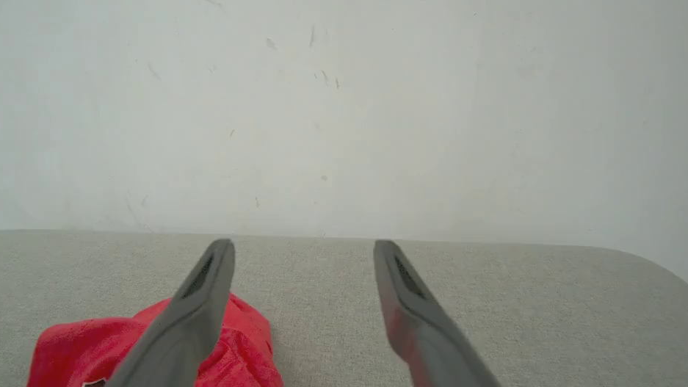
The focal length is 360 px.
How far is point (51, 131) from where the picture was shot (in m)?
0.614

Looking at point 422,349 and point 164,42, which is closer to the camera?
point 422,349

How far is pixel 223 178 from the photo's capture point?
625 mm

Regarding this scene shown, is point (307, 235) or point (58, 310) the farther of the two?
point (307, 235)

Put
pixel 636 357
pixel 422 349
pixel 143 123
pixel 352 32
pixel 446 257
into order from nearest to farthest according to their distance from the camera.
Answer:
pixel 422 349, pixel 636 357, pixel 446 257, pixel 352 32, pixel 143 123

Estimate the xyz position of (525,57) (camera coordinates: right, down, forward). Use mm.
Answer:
(242, -183, 517)

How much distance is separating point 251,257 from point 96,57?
1.430 ft

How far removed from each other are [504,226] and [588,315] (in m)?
0.275

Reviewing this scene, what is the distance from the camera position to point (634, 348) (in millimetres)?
316

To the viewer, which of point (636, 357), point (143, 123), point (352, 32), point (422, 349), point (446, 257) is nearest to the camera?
point (422, 349)

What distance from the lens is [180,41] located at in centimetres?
53.7

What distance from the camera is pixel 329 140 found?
1.917 ft

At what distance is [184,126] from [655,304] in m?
0.656

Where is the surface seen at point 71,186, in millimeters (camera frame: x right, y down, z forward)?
(-535, -14, 658)

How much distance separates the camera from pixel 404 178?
0.600 metres

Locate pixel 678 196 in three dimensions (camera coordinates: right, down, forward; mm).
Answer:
(500, 5, 580)

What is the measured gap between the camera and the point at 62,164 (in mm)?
641

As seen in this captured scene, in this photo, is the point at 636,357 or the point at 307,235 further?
the point at 307,235

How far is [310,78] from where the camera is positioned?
21.56 inches

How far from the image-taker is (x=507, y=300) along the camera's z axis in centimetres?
36.6

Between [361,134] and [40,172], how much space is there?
62.9 centimetres

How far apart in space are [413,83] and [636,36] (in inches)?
11.17

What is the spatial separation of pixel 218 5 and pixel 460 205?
1.578ft
